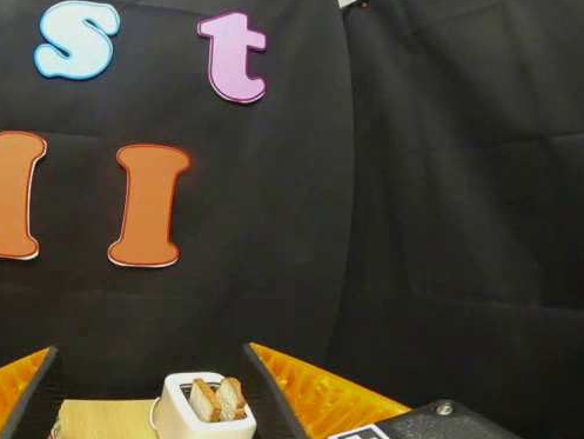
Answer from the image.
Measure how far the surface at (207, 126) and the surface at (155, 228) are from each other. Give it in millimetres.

289 millimetres

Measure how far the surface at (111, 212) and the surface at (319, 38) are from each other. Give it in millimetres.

816 millimetres

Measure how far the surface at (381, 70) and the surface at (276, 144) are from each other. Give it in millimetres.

429 millimetres

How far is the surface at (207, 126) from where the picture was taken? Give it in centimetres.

81.9 centimetres

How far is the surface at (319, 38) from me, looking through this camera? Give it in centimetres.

101.3 centimetres

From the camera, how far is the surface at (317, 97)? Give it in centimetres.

99.4 centimetres

